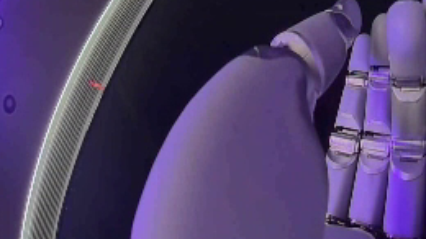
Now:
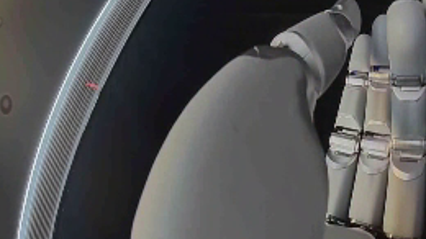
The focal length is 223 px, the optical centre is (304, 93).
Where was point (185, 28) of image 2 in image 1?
[188, 27]
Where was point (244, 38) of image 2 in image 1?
[245, 38]
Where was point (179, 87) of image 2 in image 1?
[181, 86]
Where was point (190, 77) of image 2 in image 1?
[193, 76]
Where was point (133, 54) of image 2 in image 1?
[136, 54]
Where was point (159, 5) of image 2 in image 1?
[162, 4]
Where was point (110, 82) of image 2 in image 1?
[113, 81]
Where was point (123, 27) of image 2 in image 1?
[126, 26]
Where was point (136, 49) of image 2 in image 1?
[139, 49]
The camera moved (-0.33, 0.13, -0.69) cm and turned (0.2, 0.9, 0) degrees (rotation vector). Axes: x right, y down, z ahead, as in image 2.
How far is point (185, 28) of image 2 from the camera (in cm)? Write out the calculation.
Match in image 1: (188, 27)
Lens distortion: too large to triangulate
Estimated depth ≈ 106.2 cm
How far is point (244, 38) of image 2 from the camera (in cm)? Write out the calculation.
Match in image 1: (245, 38)
Lens distortion: too large to triangulate
Estimated depth ≈ 90.7 cm
